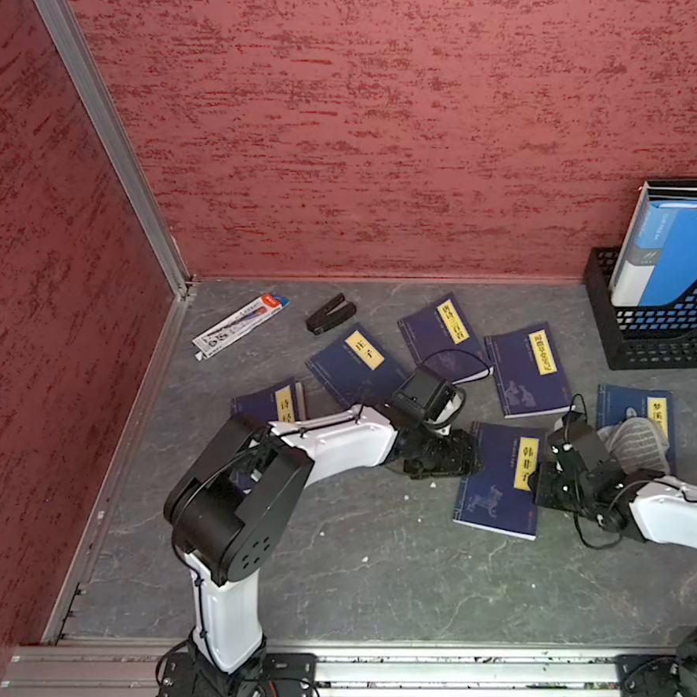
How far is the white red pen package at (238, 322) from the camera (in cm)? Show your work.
Edges: (194, 350), (282, 294)
True size: about 20.7 cm
Apparent size = sqrt((282 - 194)^2 + (350 - 294)^2) = 104 px
Focal length: about 570 px
Depth = focal length * true size / apparent size = 570 * 20.7 / 104 = 113.5 cm
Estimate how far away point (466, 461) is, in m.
0.85
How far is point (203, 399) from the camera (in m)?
1.04
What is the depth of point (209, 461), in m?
0.52
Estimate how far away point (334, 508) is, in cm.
91.4
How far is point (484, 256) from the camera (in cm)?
121.4
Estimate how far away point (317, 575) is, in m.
0.85
